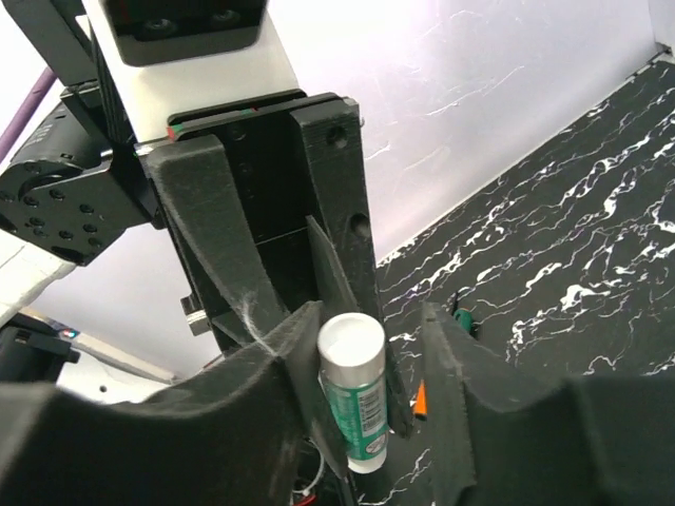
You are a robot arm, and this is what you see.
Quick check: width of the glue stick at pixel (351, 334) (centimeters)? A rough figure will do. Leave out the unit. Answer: 2
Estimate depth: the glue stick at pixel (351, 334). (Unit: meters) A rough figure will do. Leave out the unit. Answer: 0.14
